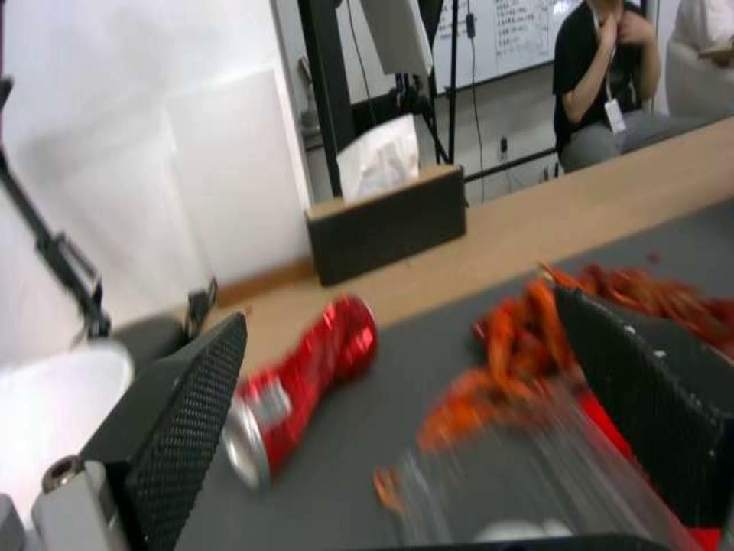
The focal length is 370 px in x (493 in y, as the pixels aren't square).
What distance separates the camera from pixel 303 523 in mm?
245

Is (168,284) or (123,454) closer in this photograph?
(123,454)

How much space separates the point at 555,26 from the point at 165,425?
114.16 inches

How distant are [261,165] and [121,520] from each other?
0.504 metres

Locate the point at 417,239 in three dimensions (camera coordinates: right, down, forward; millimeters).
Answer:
(76, -43, 542)

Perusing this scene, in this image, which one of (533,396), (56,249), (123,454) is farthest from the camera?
(56,249)

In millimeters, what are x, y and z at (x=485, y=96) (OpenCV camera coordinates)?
(845, -969, 2620)

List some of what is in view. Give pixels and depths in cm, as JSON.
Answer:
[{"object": "crushed red can", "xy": [306, 383], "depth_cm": 29.1}]

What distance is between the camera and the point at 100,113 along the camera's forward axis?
0.525 metres

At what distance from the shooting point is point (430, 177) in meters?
0.527

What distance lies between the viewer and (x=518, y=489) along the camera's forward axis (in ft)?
0.715

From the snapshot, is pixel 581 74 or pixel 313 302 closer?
pixel 313 302

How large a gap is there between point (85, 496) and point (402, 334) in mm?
343

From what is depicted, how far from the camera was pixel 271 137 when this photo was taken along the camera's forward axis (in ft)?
1.739

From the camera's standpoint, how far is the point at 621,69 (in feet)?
5.722

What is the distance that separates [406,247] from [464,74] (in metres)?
2.126

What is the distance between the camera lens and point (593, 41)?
5.366 ft

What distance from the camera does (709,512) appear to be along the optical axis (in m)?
0.067
